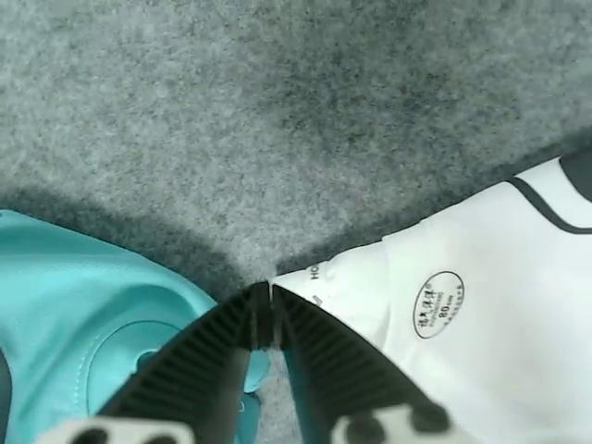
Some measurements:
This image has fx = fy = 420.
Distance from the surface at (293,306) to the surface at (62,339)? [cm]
11.6 centimetres.
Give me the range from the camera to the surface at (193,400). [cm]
8.5 centimetres.
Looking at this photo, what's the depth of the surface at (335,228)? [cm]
19.7 centimetres.
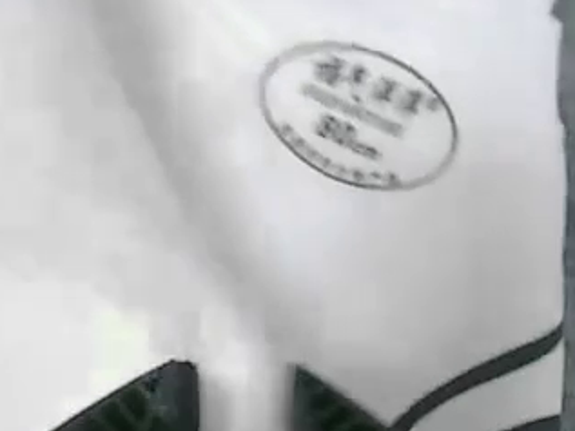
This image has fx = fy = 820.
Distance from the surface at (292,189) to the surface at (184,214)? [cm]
2.0 centimetres.
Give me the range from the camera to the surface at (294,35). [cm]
14.6 centimetres.
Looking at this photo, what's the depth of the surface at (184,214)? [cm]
14.5 centimetres.
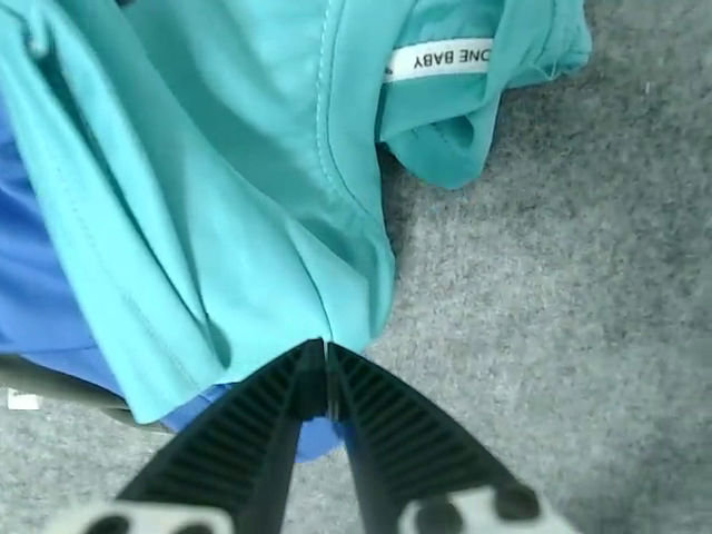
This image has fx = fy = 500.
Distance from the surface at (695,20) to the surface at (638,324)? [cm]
11.1 centimetres.
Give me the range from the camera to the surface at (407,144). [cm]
16.4 centimetres.
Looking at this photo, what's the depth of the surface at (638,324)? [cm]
20.1 centimetres.
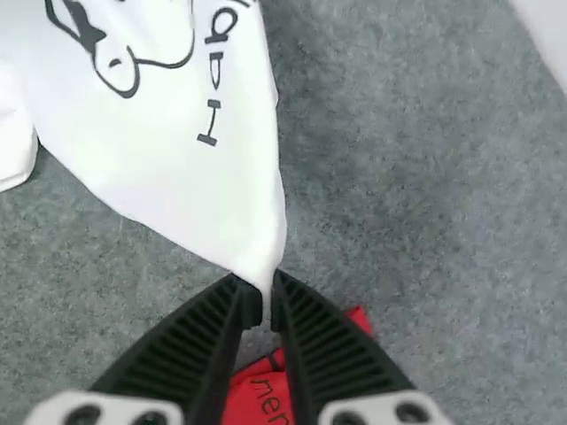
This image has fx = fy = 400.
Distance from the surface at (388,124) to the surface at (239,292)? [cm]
19.5 centimetres.
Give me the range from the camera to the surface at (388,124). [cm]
27.5 centimetres.
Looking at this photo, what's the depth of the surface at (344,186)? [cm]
27.1 centimetres.
